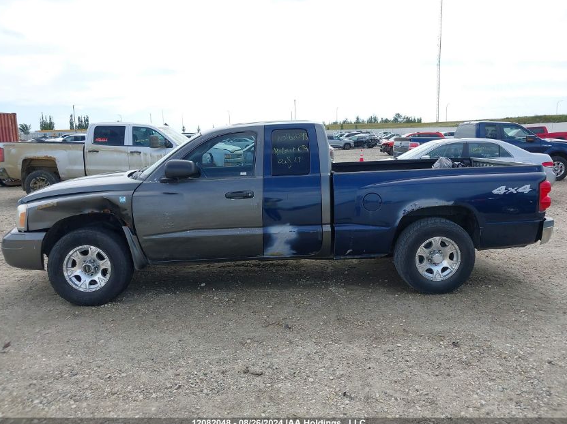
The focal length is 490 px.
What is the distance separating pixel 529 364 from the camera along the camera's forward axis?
368 centimetres

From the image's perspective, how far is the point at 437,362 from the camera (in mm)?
3716

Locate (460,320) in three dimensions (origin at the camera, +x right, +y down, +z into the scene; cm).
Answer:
(164, 100, 450)

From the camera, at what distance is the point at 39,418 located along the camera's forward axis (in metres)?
3.08

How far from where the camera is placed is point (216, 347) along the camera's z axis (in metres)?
4.05

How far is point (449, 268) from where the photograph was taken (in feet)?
16.7

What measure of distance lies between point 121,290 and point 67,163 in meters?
8.02

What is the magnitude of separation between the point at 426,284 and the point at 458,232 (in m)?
0.64

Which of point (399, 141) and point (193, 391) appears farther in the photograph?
point (399, 141)

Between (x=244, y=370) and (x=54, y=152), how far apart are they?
1019cm

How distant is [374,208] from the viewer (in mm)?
5015

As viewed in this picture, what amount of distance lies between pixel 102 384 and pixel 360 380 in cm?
186

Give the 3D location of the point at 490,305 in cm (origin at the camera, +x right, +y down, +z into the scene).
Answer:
(207, 93, 487)

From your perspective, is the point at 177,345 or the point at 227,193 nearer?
the point at 177,345

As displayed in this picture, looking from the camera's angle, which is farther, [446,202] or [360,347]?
[446,202]

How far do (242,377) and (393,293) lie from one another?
2.27 m

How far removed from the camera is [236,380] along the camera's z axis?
352cm

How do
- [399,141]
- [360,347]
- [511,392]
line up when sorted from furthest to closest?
[399,141] > [360,347] > [511,392]

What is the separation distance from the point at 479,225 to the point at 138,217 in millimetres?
3523

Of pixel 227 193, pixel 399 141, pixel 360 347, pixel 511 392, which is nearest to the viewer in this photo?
pixel 511 392

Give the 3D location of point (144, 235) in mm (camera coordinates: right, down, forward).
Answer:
(-1412, 239, 4941)

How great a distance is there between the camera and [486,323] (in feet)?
14.5

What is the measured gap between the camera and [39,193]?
16.8 ft
